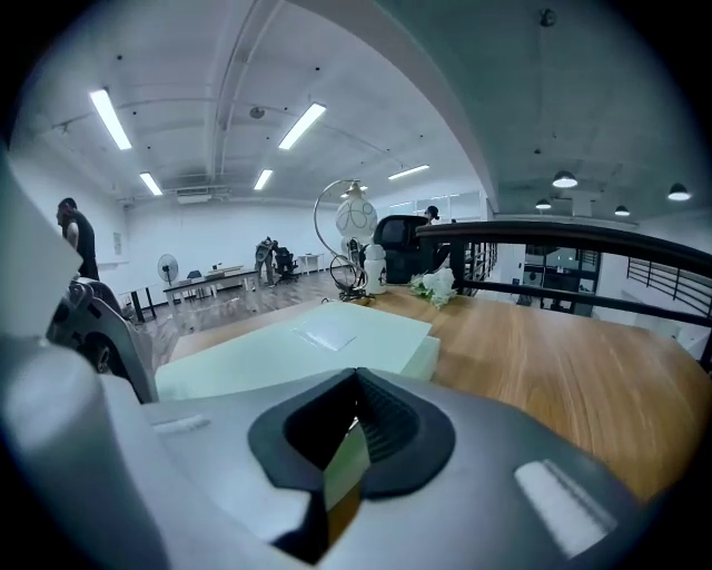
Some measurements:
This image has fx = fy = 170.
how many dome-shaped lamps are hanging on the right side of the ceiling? four
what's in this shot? A fisheye view over a gripper of a wood-grain table with a pale green board-like item on it, in a large white room with people and more tables in the background.
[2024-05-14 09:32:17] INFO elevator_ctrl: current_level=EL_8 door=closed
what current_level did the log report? EL_8
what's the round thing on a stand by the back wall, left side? It's a standing fan.
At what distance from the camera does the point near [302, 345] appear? 0.7 ft
